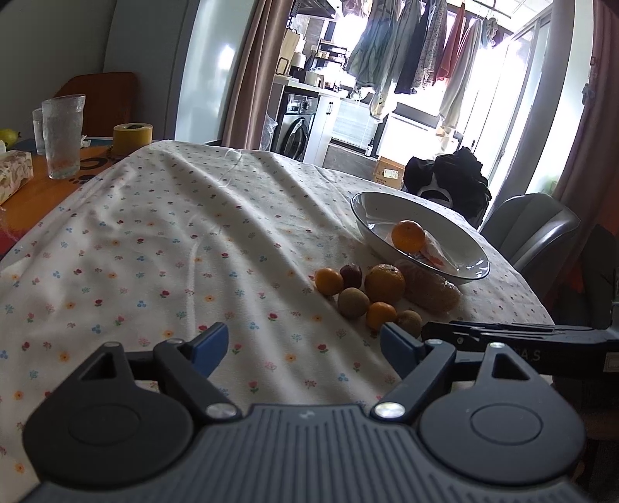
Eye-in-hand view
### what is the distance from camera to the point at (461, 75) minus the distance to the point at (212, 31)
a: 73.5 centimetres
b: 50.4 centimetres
a

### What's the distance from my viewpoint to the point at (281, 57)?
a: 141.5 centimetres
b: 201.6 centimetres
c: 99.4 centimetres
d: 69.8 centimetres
a

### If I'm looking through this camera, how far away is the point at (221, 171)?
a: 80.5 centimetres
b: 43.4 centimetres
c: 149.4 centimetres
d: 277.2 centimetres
b

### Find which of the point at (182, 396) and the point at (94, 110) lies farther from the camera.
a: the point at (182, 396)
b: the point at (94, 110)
b

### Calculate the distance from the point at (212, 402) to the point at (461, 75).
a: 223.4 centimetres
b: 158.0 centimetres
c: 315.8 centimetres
a

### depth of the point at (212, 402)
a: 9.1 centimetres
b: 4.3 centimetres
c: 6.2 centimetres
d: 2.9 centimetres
c

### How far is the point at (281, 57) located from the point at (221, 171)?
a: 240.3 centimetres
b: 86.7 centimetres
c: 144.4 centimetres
c

